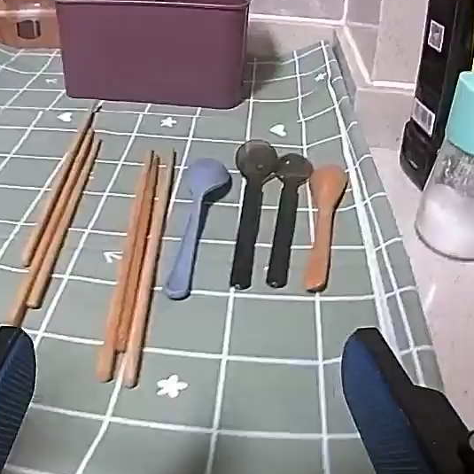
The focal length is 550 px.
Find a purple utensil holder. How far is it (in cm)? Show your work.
Location: (168, 43)
Endpoints: (59, 34), (246, 48)
Apparent span = √((246 − 59)² + (48 − 34)²) = 188 px
Physical span ≈ 18.5 cm
Depth = focal length × physical span / apparent span = 550 × 18.5 / 188 = 54.1 cm
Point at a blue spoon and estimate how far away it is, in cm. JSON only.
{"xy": [207, 179], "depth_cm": 41.8}
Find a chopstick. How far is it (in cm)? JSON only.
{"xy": [163, 191], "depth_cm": 40.7}
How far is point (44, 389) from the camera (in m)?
0.253
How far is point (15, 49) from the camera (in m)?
0.676
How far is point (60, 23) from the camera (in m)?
0.513
